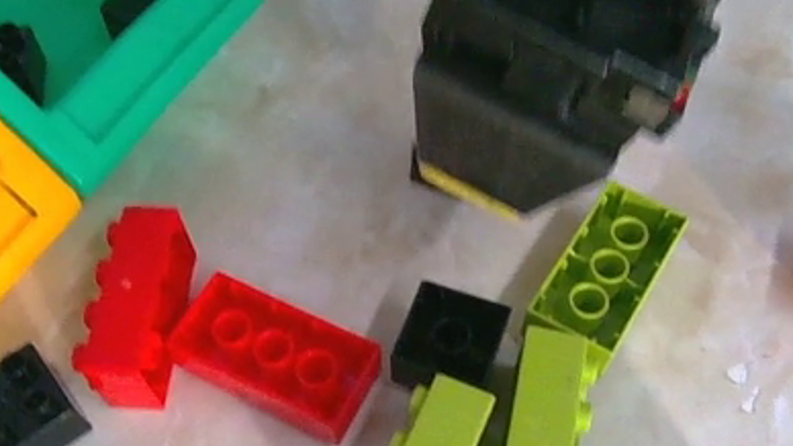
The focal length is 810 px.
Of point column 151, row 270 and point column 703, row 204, point column 703, row 204 is lower.
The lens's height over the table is 10.1 in.
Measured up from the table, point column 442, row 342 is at 0.8 in.
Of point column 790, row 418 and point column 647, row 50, point column 647, row 50 is higher.
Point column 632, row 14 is 4.9 in above the table.
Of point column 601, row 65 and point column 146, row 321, point column 146, row 321 is lower.
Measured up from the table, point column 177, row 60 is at 1.4 in.
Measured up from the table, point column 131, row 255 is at 1.2 in.
